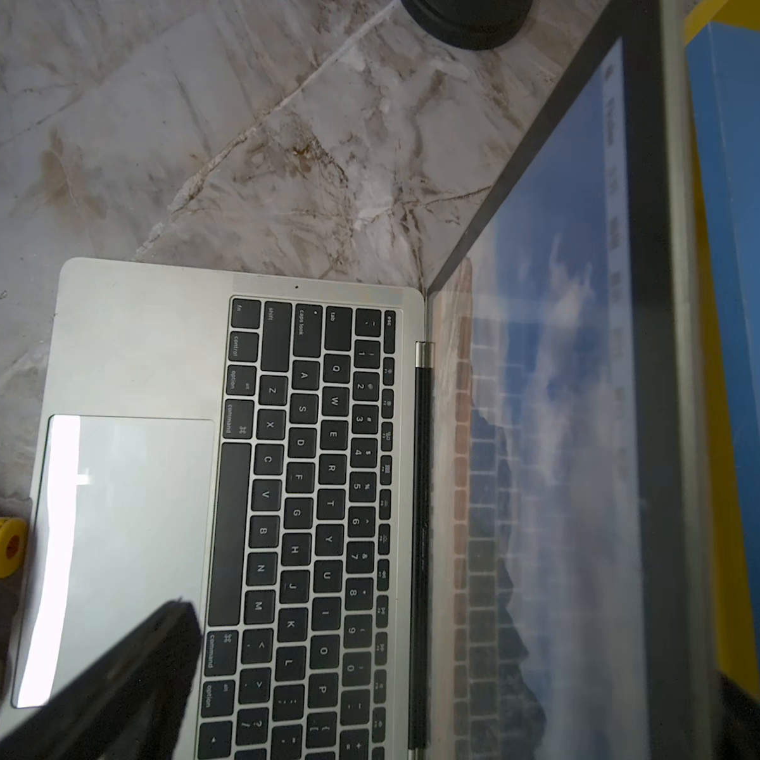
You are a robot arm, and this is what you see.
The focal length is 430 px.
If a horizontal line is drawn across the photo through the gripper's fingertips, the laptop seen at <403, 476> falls above it.
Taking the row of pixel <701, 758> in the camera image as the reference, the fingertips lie above it.
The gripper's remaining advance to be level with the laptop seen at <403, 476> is 15 cm.
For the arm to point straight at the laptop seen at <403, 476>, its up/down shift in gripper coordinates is 8 cm down.
